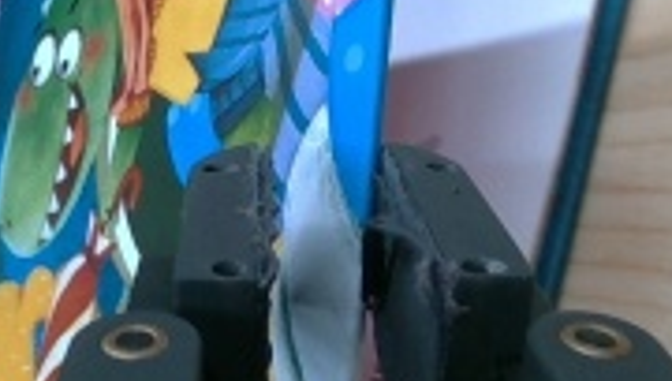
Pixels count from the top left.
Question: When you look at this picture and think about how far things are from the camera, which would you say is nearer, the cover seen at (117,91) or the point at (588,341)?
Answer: That's the point at (588,341).

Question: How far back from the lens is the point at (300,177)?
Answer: I'd say 4.1 in.

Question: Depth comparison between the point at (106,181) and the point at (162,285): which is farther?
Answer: The point at (106,181) sits farther back.

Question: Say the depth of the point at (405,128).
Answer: I'd say 7.3 in.

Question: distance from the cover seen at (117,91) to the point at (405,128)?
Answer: 2.5 in

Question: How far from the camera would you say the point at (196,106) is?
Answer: 5.5 in from the camera.

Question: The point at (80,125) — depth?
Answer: Close to 6.9 in.

